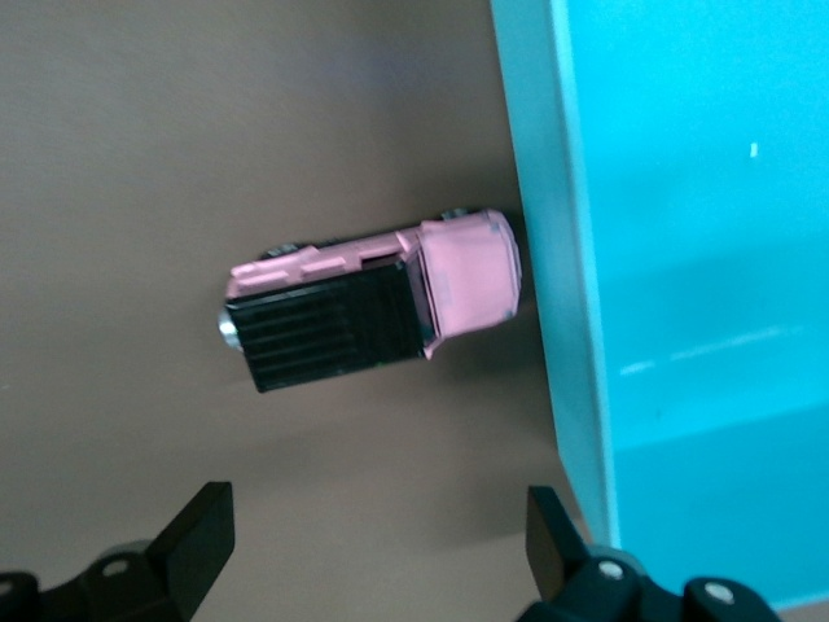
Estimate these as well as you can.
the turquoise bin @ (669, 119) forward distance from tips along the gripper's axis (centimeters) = 7.5
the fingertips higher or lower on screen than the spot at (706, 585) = higher
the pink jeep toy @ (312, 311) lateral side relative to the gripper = left
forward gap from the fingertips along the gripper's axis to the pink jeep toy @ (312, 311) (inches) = 1.7
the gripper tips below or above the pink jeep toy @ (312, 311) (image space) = below
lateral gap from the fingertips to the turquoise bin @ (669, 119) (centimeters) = 12.5 right
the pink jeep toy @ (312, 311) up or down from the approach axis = up
